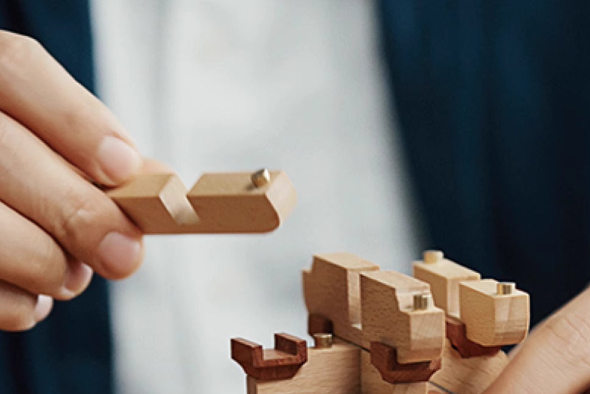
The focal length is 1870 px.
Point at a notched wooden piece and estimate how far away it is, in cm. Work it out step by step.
Pixel: (207, 204)
Edge pixels: (117, 204), (296, 199)
Apparent size = sqrt((296 - 117)^2 + (204 - 199)^2) = 179 px
True size ≈ 5.6 cm
Distance from the camera = focal length * true size / apparent size = 1870 * 5.6 / 179 = 58.5 cm
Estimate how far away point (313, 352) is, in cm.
59.6
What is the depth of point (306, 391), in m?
0.597
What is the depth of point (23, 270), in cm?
60.3
